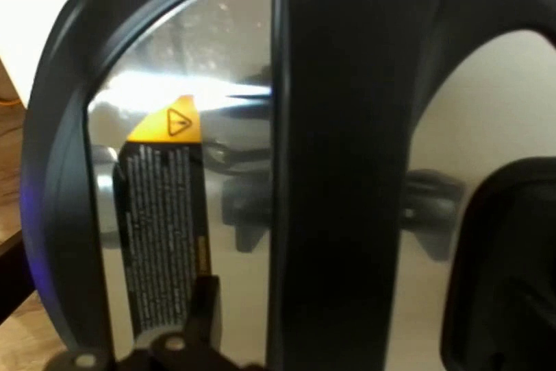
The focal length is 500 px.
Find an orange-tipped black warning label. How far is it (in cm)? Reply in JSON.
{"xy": [157, 170], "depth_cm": 17.9}
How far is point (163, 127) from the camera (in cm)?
17.3
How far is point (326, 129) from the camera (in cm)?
15.4
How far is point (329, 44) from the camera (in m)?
0.145
